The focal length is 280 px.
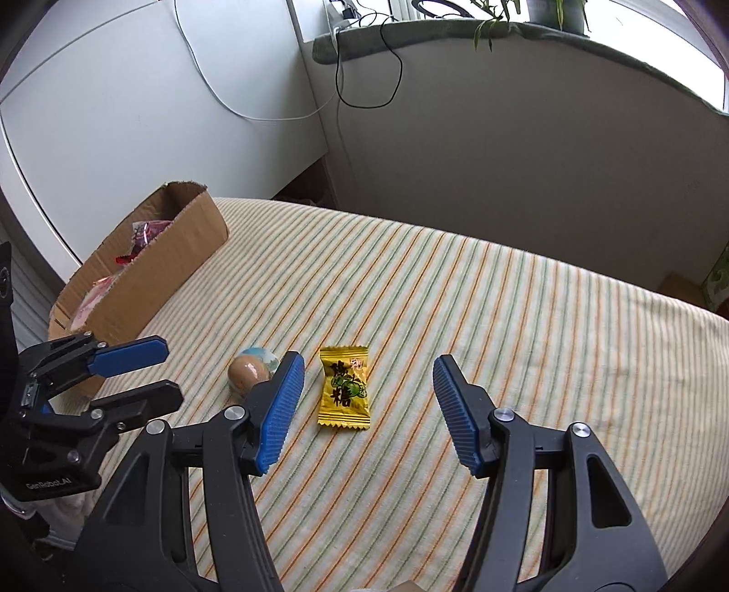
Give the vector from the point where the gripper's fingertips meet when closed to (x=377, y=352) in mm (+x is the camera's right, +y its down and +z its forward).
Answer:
(6, 3, 37)

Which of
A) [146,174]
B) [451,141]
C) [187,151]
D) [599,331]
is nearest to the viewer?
[599,331]

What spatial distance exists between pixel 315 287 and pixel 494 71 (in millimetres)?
484

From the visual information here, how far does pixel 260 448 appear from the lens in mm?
66

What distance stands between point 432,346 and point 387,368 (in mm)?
29

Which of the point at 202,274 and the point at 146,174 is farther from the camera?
the point at 146,174

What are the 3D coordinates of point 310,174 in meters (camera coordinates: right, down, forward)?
(-0.156, -0.314, 0.725)

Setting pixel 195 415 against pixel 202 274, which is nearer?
pixel 195 415

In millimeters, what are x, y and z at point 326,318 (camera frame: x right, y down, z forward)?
(-27, 21, 189)

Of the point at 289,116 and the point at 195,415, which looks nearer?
the point at 195,415

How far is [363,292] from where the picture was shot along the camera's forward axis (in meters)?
0.20

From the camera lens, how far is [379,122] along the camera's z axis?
21.52 inches

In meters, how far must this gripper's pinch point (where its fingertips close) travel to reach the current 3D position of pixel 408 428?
0.04

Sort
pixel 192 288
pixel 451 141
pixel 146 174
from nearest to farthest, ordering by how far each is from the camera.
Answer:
pixel 192 288, pixel 146 174, pixel 451 141

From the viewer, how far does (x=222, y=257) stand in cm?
26.0

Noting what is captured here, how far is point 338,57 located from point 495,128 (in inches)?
14.33

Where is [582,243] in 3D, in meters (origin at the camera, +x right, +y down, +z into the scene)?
(0.483, -0.098, 0.484)

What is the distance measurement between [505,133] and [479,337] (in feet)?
1.52

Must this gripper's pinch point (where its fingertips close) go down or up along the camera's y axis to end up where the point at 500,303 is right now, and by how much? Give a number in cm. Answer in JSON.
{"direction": "up", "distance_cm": 2.6}

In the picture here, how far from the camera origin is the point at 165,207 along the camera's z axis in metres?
0.32

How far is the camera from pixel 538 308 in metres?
0.16

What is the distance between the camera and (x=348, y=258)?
0.724ft

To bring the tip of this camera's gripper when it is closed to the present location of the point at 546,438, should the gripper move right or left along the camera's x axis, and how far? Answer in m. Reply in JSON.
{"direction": "right", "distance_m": 0.055}

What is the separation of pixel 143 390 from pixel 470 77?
59.5 cm

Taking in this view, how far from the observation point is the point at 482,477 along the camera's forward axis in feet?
0.20

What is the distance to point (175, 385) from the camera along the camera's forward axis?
109mm

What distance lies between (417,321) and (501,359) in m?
0.06
